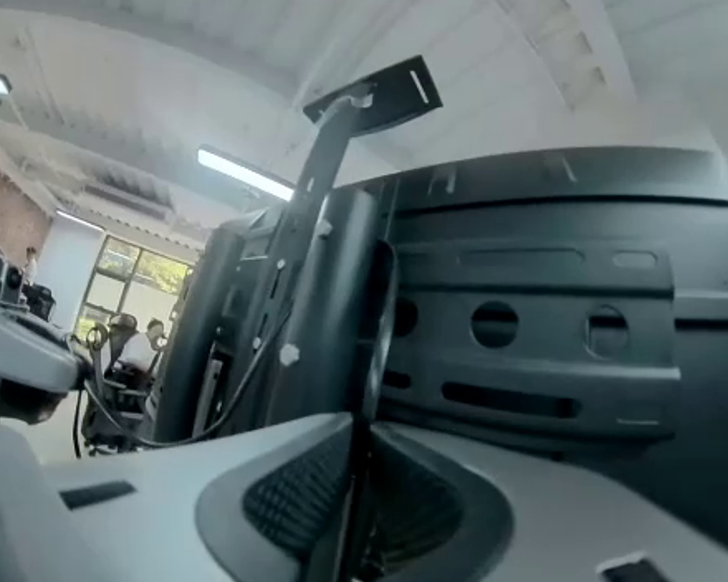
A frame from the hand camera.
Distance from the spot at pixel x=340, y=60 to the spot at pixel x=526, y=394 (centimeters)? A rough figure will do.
178 cm
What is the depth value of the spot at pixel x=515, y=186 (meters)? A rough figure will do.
0.27 m
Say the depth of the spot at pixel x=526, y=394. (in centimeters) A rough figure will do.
12 cm
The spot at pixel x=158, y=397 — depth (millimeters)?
245 mm
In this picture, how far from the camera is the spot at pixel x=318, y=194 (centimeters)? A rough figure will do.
28 cm
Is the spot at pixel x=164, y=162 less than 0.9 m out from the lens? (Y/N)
N
